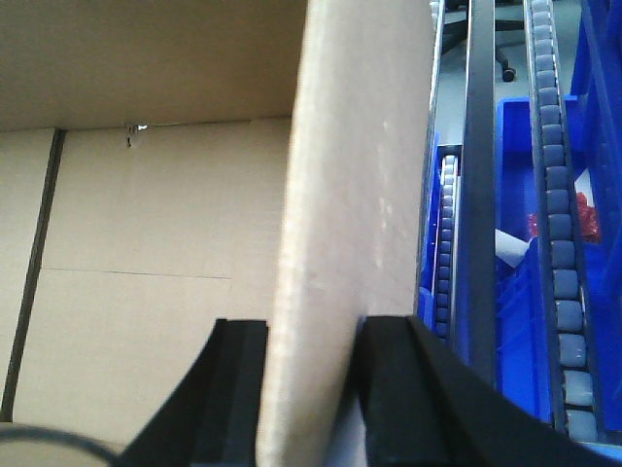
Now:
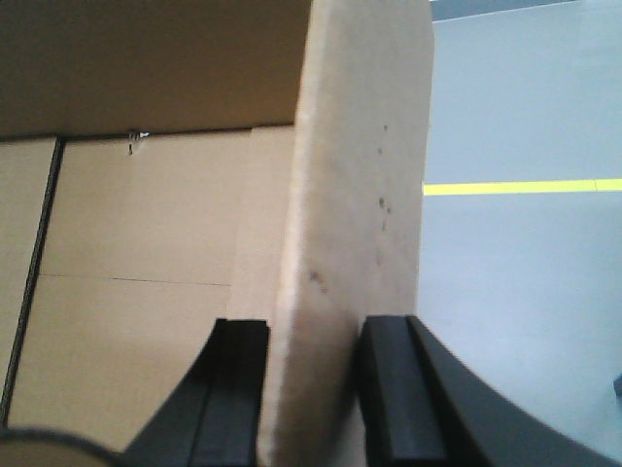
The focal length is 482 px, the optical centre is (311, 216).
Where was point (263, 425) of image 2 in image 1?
[262, 426]
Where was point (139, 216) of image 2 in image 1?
[141, 213]
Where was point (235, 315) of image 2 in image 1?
[235, 311]
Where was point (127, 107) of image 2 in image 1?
[129, 103]
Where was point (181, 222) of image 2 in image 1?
[182, 219]
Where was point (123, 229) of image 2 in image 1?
[125, 225]
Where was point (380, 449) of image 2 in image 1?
on the gripper
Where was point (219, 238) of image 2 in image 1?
[220, 235]
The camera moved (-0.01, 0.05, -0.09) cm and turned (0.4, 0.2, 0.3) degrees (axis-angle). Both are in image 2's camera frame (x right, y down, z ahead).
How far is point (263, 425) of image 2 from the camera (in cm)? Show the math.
Match in image 1: (262, 426)
Lens distortion: small
Corrected for the turn = (262, 426) rotated by (-0.4, -0.2, -0.3) degrees = (261, 430)
Shift in y = 430 - 425 = 5 px, too small to triangulate
Depth by eye: about 7.5 cm
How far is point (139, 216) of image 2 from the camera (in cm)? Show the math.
Match in image 1: (141, 213)
Lens distortion: small
Corrected for the turn = (141, 213) rotated by (-0.4, -0.2, -0.3) degrees = (139, 217)
Shift in y = 217 - 216 = 1 px, too small to triangulate
Depth by eye: about 38.2 cm
